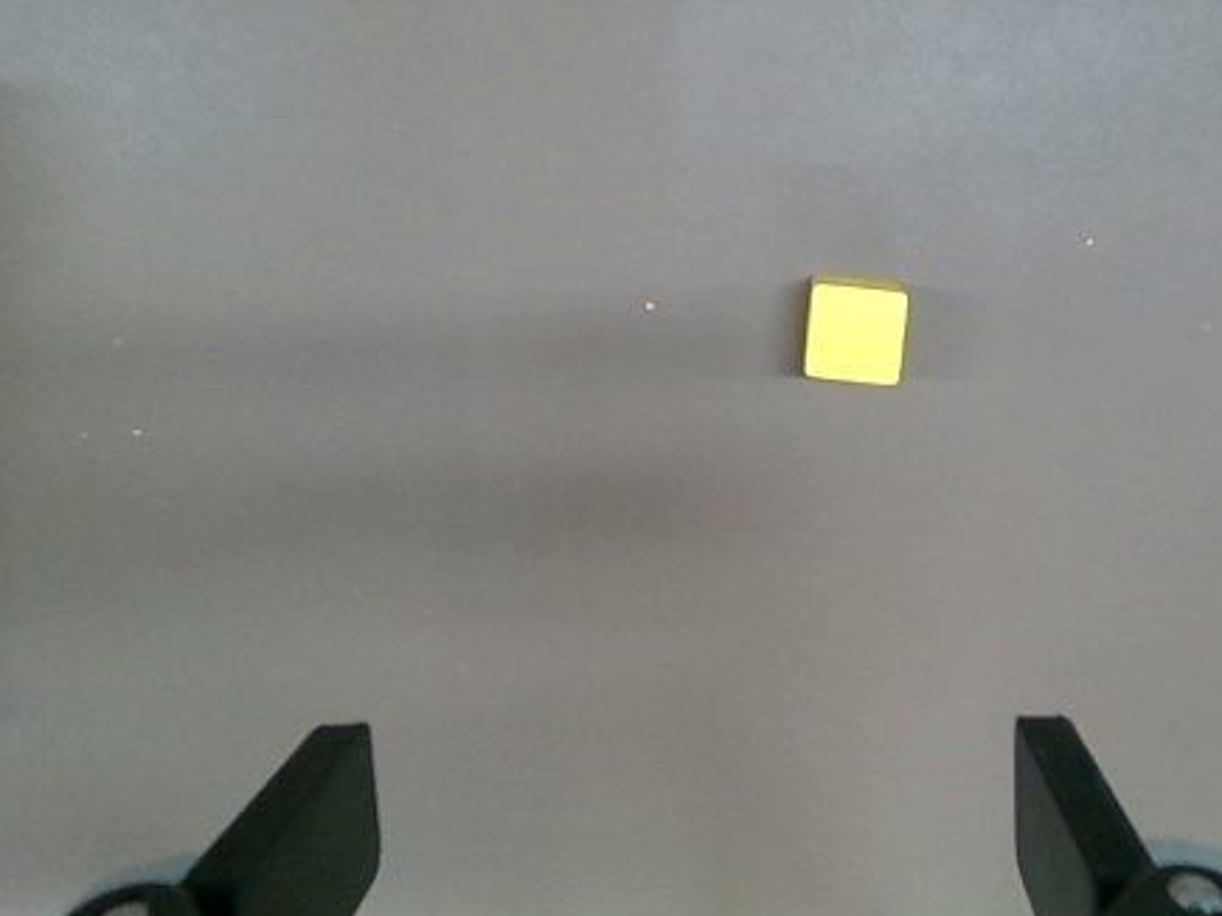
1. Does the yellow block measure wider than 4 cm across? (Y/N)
Y.
